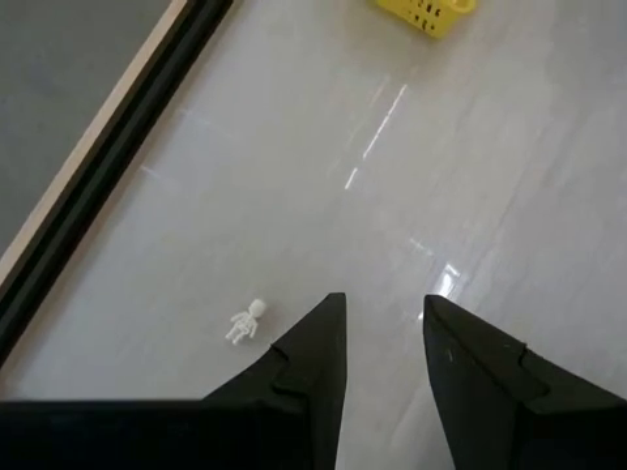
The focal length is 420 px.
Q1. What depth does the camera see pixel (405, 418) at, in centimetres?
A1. 29.7 centimeters

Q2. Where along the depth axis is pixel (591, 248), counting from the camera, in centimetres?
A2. 30.8 centimeters

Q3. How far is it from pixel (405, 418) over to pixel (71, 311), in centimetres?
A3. 25.2 centimeters

